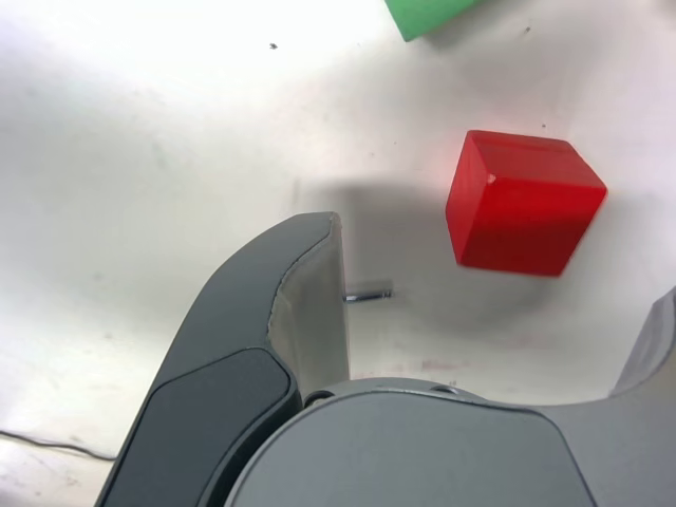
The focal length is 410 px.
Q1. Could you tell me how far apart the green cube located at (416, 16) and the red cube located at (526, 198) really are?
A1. My estimate is 0.063m.

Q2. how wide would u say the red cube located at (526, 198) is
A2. About 0.054m, judging by the image.

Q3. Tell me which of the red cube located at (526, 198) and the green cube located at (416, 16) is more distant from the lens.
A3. That's the red cube.

